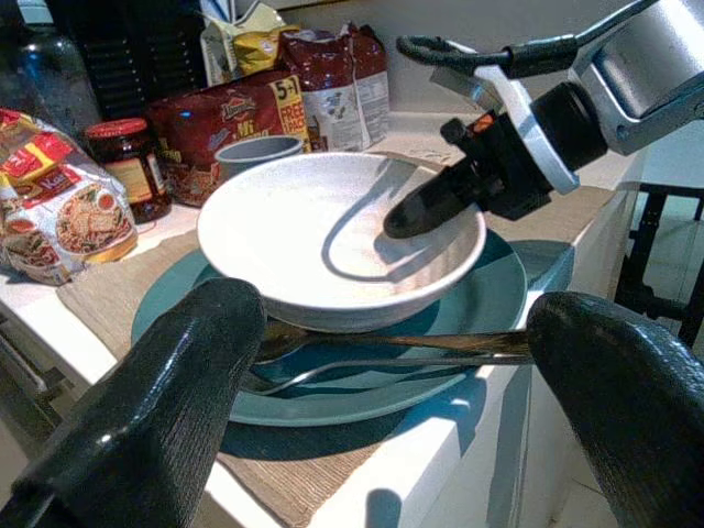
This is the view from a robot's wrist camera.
Operator: At what distance from the camera does the spot at [583, 83] appear? Report lengths in cm.
Robot: 22.4
Operator: What's farther from the viewpoint: the spot at [209, 96] or the spot at [561, 227]?
Robot: spot at [209, 96]
Operator: Does the spot at [391, 103] appear closer to the camera than the spot at [329, 388] in this picture? Yes or no?
Robot: No
Operator: Say the depth of the spot at [366, 296]. Report lengths in cm.
Robot: 28.5
